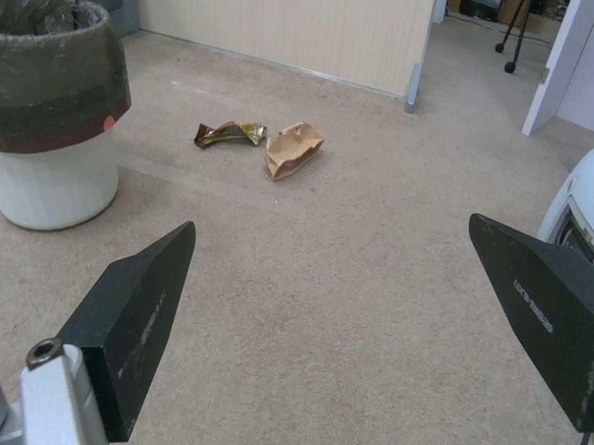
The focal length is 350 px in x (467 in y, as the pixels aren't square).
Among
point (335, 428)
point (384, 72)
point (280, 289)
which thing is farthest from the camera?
point (384, 72)

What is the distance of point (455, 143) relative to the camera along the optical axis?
47.30 inches

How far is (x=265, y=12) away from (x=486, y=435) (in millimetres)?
1412

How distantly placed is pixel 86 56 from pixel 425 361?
66.2 cm

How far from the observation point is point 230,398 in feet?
1.56

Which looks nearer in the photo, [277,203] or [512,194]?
[277,203]

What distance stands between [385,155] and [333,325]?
59.9 cm

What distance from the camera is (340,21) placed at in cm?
142.6

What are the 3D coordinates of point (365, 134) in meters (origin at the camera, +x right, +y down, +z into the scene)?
(0.231, -0.222, 1.158)

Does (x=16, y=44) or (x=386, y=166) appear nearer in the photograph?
(x=16, y=44)

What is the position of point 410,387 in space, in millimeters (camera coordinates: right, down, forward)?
(172, 189, 521)

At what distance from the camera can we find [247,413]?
1.523 feet

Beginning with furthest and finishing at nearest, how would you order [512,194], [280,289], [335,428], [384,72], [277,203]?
[384,72]
[512,194]
[277,203]
[280,289]
[335,428]

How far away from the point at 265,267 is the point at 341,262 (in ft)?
0.50

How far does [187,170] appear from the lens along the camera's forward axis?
85.9cm

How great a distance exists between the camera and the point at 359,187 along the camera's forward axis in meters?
0.92

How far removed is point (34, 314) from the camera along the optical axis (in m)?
0.52

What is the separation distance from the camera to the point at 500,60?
2.35 m

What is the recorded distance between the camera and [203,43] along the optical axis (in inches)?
63.11

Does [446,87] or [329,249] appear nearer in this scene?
[329,249]

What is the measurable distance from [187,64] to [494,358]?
1.31 metres

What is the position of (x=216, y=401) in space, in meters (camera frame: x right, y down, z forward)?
(-0.109, 0.182, 0.470)

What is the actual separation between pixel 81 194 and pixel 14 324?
0.677 feet
